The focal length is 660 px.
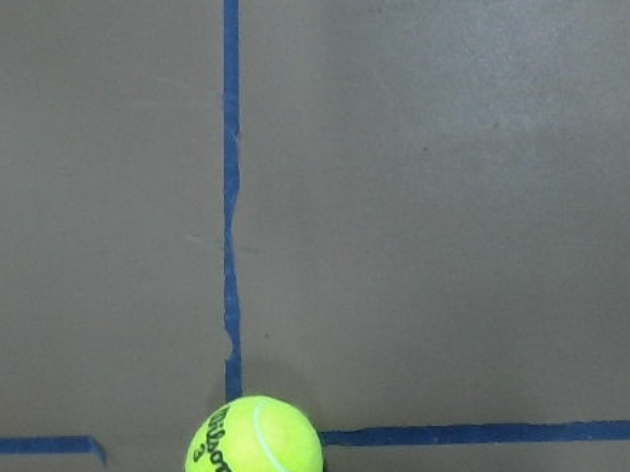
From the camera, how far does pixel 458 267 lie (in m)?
0.359

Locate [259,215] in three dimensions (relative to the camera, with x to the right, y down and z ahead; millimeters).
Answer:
(-33, -12, 397)

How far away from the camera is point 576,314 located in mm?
337

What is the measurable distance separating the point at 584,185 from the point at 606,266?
0.146 ft

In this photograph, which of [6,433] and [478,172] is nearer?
[478,172]

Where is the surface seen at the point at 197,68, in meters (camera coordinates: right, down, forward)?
(-0.073, -0.104, 0.426)

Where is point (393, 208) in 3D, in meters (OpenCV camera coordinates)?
(0.045, -0.015, 0.375)

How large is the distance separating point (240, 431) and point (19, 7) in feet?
1.099

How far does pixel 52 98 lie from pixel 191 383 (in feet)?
0.692

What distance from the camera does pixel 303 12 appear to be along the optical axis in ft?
1.352

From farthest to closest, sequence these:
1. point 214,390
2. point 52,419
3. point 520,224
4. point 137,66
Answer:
point 137,66, point 52,419, point 214,390, point 520,224

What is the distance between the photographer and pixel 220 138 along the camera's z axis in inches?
16.25

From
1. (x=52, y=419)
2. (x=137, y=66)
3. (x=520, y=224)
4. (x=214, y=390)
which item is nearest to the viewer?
(x=520, y=224)

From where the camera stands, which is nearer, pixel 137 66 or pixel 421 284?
pixel 421 284

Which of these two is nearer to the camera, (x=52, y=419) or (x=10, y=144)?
(x=52, y=419)

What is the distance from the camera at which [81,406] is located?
408 millimetres

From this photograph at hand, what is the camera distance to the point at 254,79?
0.413 metres

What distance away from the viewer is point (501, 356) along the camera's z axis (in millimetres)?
345

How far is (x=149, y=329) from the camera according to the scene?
40.4cm

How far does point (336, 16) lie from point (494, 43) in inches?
3.79

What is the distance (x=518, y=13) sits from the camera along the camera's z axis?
1.226ft

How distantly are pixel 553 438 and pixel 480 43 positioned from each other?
221 mm

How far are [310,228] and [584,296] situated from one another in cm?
15.6
